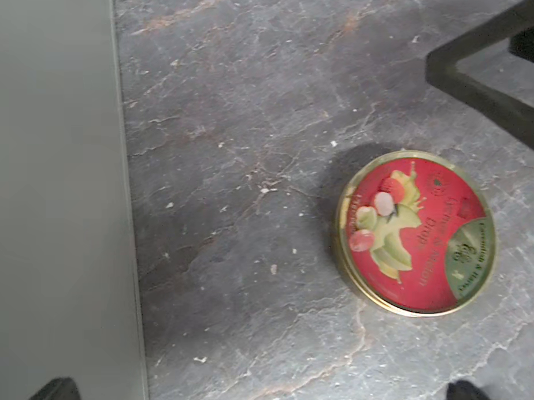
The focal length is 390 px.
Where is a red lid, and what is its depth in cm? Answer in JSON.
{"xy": [414, 233], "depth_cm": 24.3}
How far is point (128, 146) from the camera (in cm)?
30.3
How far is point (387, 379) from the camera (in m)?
0.257
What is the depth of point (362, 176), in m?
0.253
